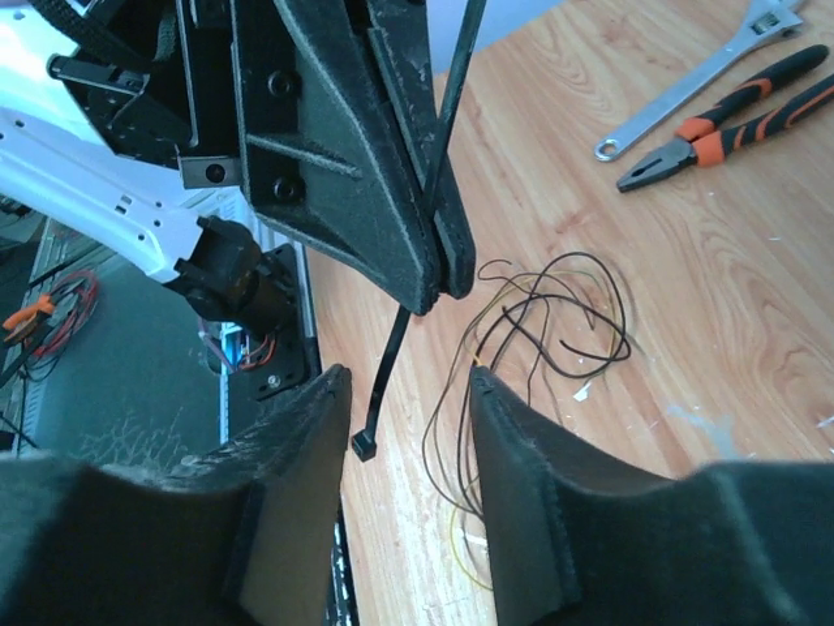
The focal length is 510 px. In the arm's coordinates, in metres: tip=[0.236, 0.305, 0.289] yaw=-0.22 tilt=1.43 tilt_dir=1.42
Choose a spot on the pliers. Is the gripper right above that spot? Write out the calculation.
Pliers: at (699, 144)
Where the gripper would land: (560, 518)
Gap right in the image ≈ 0.166 m
Gap up in the image ≈ 0.288 m
Image right, in the arm's axes = (cos(yaw), sin(yaw)) = (cos(-0.22), sin(-0.22)) = (0.976, -0.218)
Image up, in the arm's axes = (-sin(yaw), cos(yaw)) = (0.218, 0.976)
Move = gap right × image right + gap up × image up = 0.166 × (0.976, -0.218) + 0.288 × (0.218, 0.976) = (0.225, 0.245) m
Target = tip + move = (0.236, 0.305) + (0.225, 0.245) = (0.461, 0.550) m
Distance to move = √(0.225² + 0.245²) = 0.333 m
Lined up (within 0.02 m)? 0.333 ≥ 0.02, so no
